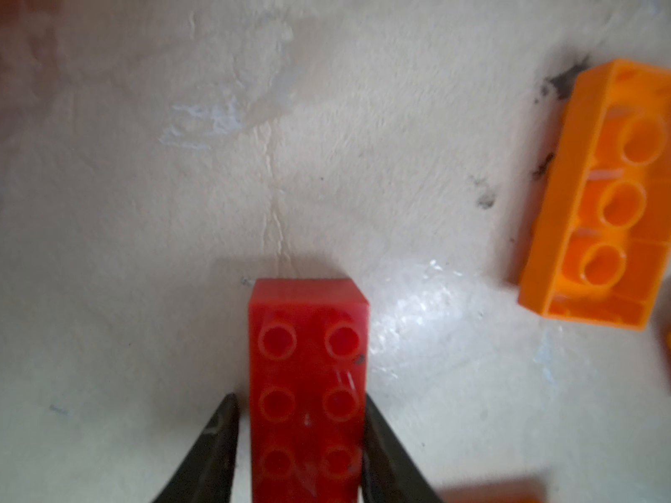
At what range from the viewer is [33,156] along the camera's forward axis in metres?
0.071

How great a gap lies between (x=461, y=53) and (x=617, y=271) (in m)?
0.073

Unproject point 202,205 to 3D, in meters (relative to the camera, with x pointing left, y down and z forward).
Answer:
(0.041, -0.013, 0.081)

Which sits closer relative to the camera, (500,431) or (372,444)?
(372,444)

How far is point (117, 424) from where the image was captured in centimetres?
8.9

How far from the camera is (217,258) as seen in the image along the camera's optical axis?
0.276ft

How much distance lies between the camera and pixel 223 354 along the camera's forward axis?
90mm

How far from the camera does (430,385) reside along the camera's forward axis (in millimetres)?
103

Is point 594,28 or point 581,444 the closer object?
point 594,28

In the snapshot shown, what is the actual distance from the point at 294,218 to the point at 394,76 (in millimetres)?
48

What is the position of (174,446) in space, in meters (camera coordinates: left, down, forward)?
(0.057, 0.064, 0.093)

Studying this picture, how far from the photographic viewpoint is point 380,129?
85 millimetres

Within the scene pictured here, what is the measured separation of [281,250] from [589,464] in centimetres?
13.6

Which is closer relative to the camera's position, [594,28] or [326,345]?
[326,345]

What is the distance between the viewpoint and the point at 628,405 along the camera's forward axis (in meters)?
0.117

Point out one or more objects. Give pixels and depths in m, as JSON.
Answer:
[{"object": "red brick", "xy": [307, 344], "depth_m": 0.070}, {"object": "counter", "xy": [83, 261], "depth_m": 0.078}]

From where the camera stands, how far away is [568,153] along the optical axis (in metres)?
0.089

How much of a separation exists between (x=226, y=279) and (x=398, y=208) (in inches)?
2.27
